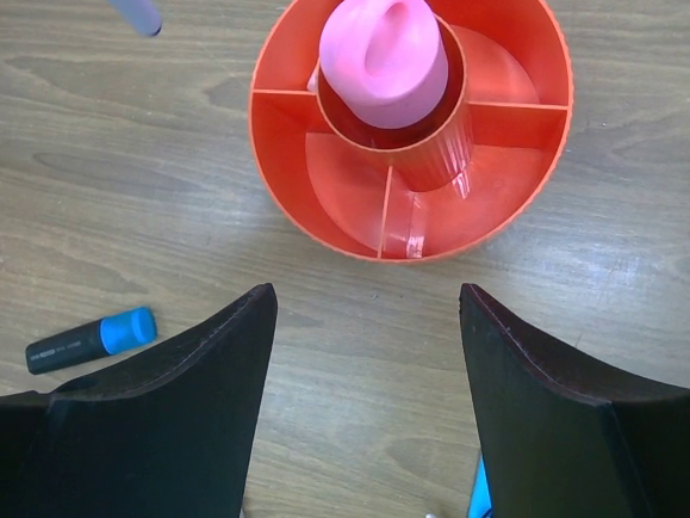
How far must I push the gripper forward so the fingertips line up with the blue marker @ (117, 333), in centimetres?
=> About 7.5cm.
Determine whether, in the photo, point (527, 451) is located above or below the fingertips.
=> Below.
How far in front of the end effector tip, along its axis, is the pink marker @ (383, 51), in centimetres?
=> About 6.0cm.
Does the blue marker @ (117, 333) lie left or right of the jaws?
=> Left.
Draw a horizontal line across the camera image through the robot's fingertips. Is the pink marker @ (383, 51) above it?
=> Yes.
